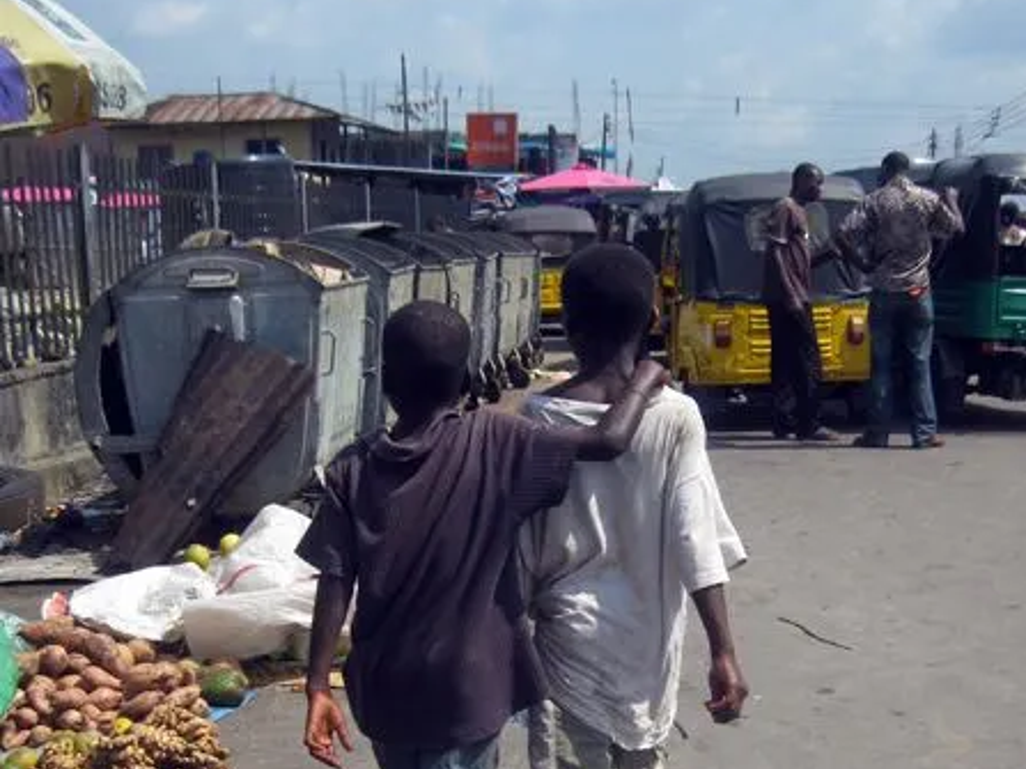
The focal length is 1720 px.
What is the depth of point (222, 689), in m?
6.453
